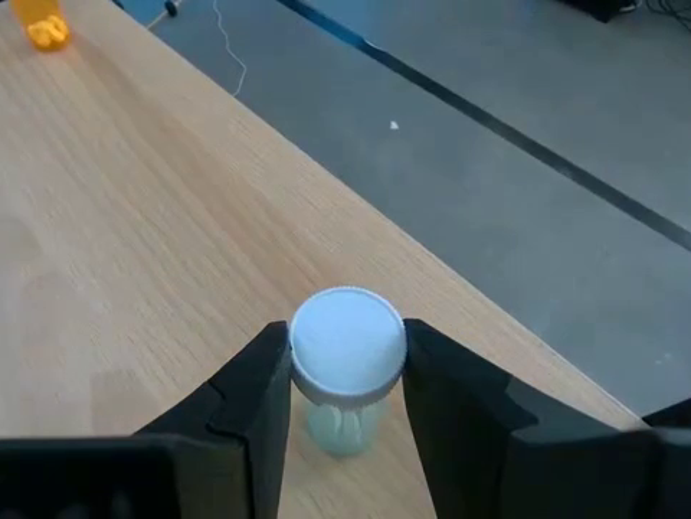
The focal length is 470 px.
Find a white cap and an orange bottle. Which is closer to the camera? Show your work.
White cap: at (346, 323), depth: about 10.1 cm
Orange bottle: at (52, 38), depth: about 25.6 cm
Comparison: 10.1 < 25.6
Closer to the camera: white cap
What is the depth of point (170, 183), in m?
0.203
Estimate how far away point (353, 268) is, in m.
0.181
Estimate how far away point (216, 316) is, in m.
0.169
